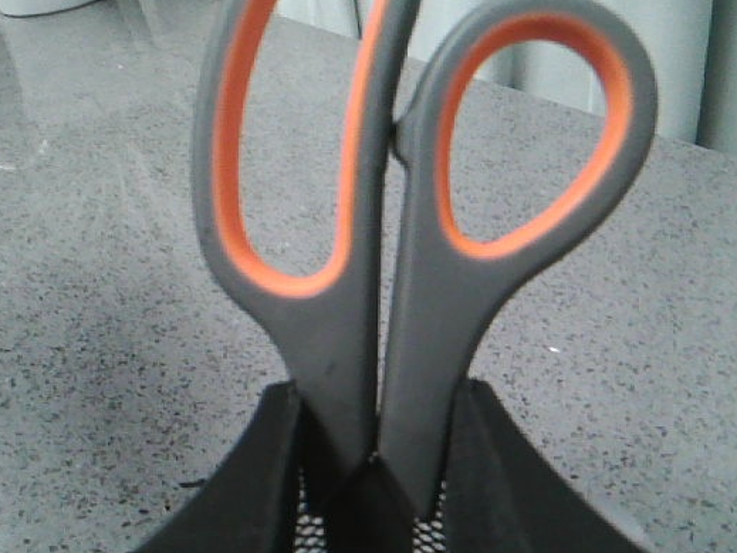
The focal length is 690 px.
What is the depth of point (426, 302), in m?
0.10
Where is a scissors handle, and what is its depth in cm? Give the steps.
Location: (318, 316)
Edge pixels: (194, 195), (379, 214)
Span in pixels = sqrt((379 - 194)^2 + (214 - 195)^2) = 186 px
Physical span: about 2.7 cm
Depth = focal length * physical span / span in pixels = 690 * 2.7 / 186 = 10.0 cm
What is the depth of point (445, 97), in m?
0.10
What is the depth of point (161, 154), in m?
0.50
